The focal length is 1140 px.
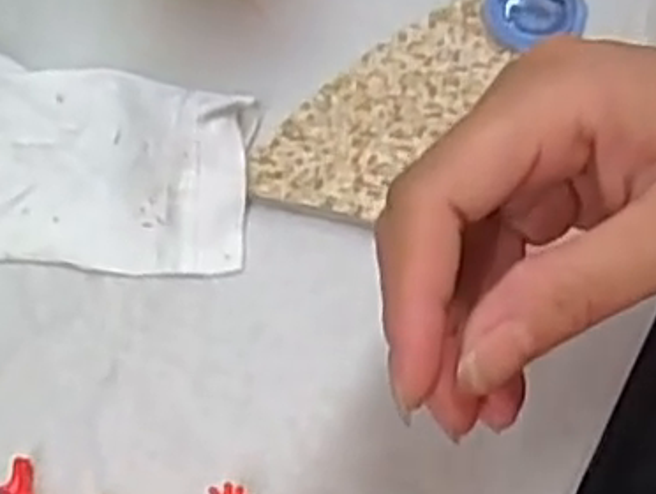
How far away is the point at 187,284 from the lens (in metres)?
0.316

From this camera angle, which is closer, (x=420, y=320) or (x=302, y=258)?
(x=420, y=320)

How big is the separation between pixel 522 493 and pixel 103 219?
13.9 cm

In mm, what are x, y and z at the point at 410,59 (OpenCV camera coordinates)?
(24, -55, 336)

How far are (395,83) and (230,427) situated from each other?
0.111 metres

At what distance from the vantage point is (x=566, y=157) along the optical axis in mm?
223

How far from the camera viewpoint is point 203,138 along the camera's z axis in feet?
1.045

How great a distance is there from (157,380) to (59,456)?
1.27 inches

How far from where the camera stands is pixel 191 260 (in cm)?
31.7

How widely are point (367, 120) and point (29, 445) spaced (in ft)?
0.426

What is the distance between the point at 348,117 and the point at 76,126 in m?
0.077

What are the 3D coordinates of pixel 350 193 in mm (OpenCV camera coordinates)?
(6, -15, 319)

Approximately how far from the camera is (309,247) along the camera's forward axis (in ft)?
1.053

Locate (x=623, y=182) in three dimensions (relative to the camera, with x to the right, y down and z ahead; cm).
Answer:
(5.9, -1.3, 22.7)

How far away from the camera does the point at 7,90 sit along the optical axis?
32.7 cm

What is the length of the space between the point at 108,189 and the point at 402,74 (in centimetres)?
9.1

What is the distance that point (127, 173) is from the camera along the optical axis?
0.325 m

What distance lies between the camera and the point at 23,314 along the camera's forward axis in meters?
0.315

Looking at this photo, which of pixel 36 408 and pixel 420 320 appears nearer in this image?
pixel 420 320

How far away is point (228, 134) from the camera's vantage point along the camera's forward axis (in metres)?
0.322
